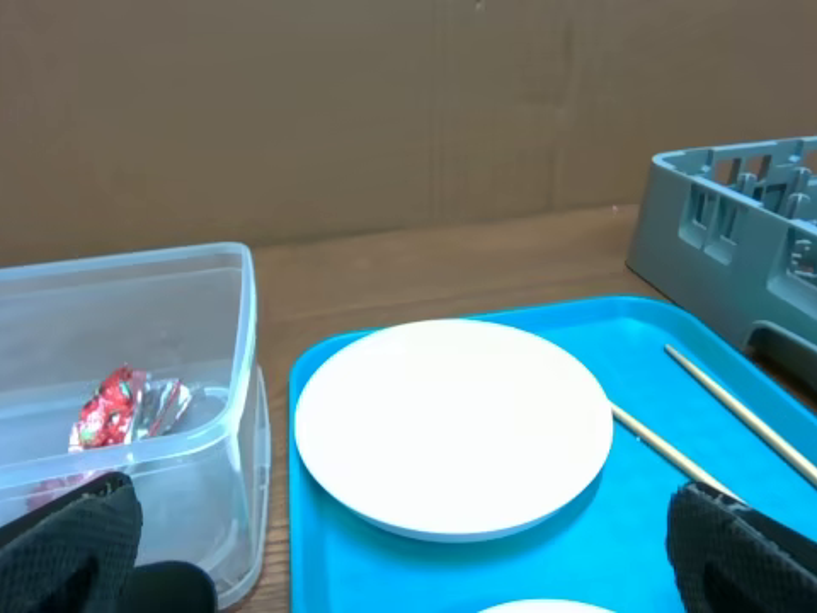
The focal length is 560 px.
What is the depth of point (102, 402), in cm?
34.1
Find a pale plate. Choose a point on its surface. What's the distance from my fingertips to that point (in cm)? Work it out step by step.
Where the fingertips would meet: pixel (401, 504), depth ≈ 9.5 cm
Pale plate: pixel (457, 418), depth ≈ 34.5 cm
Ahead = object depth − fingertip depth = 34.5 − 9.5 = 25.0 cm
Right of the fingertips ≈ 3.2 cm
Down from the fingertips ≈ 3.4 cm
Straight-line distance = √(ahead² + right² + down²) = √(25.0² + 3.2² + 3.4²) = 25.4 cm
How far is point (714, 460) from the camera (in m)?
0.310
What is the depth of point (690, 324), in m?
0.408
